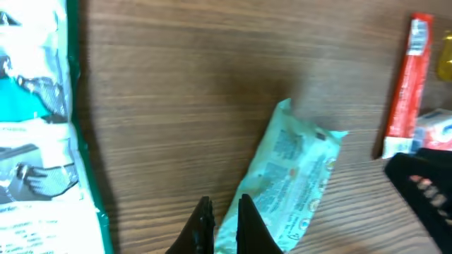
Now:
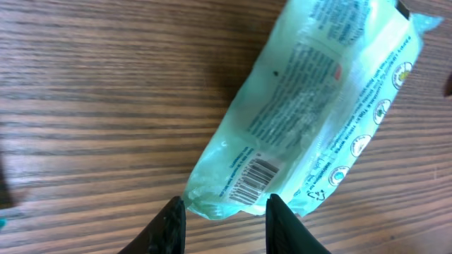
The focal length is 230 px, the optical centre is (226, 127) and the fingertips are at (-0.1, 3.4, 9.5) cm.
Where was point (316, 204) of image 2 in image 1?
[295, 243]
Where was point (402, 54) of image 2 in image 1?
[328, 154]
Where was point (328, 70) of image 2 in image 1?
[286, 173]
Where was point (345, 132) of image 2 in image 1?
[303, 199]
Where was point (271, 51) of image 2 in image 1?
[256, 167]
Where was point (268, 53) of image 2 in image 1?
[254, 168]
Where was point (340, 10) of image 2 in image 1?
[287, 146]
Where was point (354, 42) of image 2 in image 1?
[297, 157]
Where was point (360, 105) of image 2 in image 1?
[309, 184]
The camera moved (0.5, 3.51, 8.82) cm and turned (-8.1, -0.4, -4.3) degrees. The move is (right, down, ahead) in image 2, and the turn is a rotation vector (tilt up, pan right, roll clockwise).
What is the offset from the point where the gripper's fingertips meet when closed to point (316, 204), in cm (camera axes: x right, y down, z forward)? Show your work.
Match in image 1: (295, 243)
Lens distortion: small
With the camera's turn undone = (295, 243) rotated by (8.1, 0.4, 4.3) degrees = (285, 209)
Parallax in x = 285 - 316 = -31 px
Pixels from centre = 285 - 226 = 59 px
Depth = (focal length · move right - pixels from centre · move ahead) / parallax = (230 · 0.5 - 59 · 8.82) / (-31) = (115 - 520.38) / (-31) = -405.38 / (-31) = 13.1 cm
Right of the camera = (x - centre x) · depth / focal length = (316 - 226) · 13.1 / 230 = 5.1 cm
Down from the camera = (y - centre y) · depth / focal length = (204 - 127) · 13.1 / 230 = 4.4 cm
From the fingertips = (right, down, depth) - fingertips = (5.1, 4.4, 13.1) - (-0.1, 3.4, 9.5) = (5.2, 1.0, 3.6) cm
Would closing now pinch that exact spot? no
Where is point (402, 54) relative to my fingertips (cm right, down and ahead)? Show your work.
Match in image 1: (328, 154)
Lens distortion: small
With the camera's turn undone = (328, 154) rotated by (8.1, 0.4, 4.3) degrees = (328, 129)
Parallax in y = 129 - 54 = 75 px
Pixels from centre = 129 - 127 = 2 px
Depth = (focal length · move down - pixels from centre · move ahead) / parallax = (230 · 3.51 - 2 · 8.82) / 75 = (807.3 - 17.64) / 75 = 789.66 / 75 = 10.5 cm
Right of the camera = (x - centre x) · depth / focal length = (402 - 226) · 10.5 / 230 = 8.0 cm
Down from the camera = (y - centre y) · depth / focal length = (54 - 127) · 10.5 / 230 = -3.3 cm
From the fingertips = (right, down, depth) - fingertips = (8.0, -3.3, 10.5) - (-0.1, 3.4, 9.5) = (8.1, -6.7, 1.0) cm
Would closing now pinch that exact spot? no
